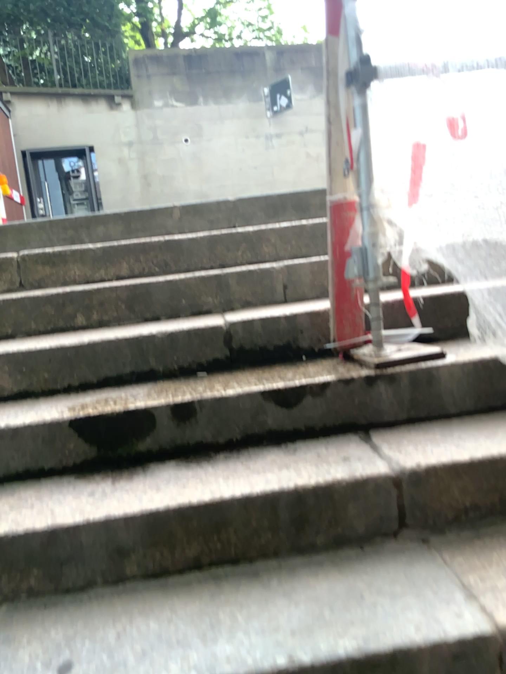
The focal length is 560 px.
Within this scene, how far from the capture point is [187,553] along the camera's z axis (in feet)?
4.35

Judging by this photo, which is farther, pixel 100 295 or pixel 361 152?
pixel 100 295

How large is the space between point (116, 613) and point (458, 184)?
1.24m

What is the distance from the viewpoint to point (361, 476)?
135 cm

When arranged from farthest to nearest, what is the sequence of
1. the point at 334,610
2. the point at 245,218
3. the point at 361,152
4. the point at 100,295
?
the point at 245,218 > the point at 100,295 > the point at 361,152 > the point at 334,610

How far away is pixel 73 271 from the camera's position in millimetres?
2307

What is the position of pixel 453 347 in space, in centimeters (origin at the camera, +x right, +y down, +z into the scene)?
(66, 6, 182)

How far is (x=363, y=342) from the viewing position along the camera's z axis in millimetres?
1858

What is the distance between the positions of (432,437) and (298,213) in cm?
144

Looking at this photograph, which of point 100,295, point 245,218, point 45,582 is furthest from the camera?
point 245,218

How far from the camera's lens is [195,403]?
164 cm

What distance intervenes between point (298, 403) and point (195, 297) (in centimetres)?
69

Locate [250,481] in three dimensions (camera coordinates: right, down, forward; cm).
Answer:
(0, 36, 133)

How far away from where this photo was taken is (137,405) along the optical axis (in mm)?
1643

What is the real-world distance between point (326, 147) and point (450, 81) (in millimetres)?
554

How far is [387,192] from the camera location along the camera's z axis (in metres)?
1.70

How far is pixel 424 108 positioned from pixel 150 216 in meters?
1.53

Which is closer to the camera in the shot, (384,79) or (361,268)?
(384,79)

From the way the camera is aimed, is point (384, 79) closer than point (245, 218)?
Yes

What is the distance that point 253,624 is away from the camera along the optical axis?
109cm

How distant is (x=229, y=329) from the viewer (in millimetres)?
1936

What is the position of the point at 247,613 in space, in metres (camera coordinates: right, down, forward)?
(-0.01, 0.57, 1.12)

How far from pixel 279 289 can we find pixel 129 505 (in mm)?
1131
